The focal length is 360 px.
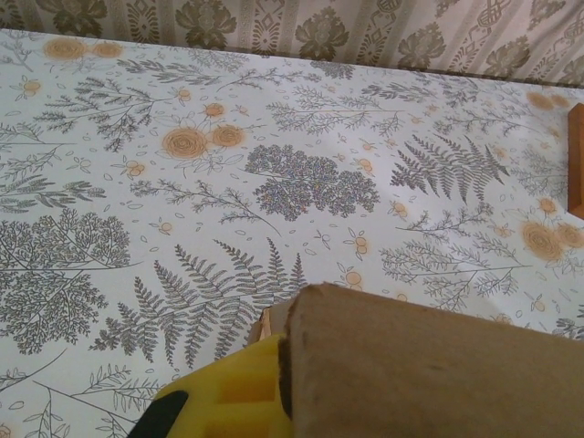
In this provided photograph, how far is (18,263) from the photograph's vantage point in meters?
0.246

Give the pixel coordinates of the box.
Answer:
[439,366]

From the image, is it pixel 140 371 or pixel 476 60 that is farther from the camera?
pixel 476 60

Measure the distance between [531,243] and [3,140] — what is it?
49.6 centimetres

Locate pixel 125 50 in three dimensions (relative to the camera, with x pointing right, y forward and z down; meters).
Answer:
(-0.189, 0.393, -0.188)

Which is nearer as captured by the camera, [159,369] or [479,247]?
[159,369]

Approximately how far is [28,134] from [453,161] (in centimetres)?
42.2

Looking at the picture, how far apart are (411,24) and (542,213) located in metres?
0.278

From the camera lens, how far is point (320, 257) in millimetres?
297

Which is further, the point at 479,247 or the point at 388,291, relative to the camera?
the point at 479,247

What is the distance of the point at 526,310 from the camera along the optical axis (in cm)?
30.8

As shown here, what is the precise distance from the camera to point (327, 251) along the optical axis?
30.1cm

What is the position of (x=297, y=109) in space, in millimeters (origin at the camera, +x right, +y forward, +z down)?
(2, 394, -123)

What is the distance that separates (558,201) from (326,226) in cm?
28.4

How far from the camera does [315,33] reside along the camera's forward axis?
441 mm

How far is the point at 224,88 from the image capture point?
390mm

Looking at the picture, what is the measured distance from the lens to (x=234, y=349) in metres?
0.244

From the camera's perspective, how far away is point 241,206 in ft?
1.014
